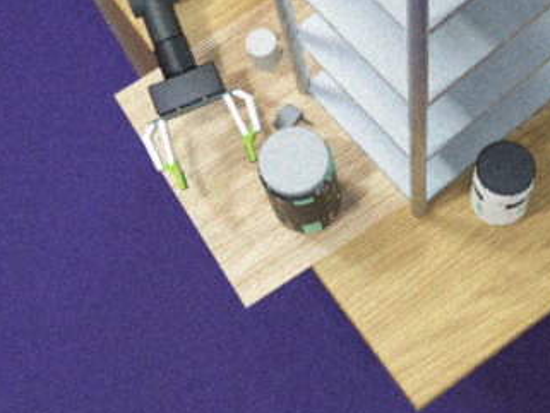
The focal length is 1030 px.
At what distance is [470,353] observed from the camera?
1.216 meters

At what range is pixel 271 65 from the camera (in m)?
1.348

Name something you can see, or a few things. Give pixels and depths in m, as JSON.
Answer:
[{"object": "can", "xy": [502, 182], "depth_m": 1.145}, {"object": "cylinder", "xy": [263, 50], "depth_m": 1.315}, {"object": "jar", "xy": [300, 179], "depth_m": 1.145}]

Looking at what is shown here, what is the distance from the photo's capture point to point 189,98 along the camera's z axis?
1.215m

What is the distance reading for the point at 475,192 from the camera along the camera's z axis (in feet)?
3.949

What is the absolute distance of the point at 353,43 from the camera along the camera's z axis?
1008mm
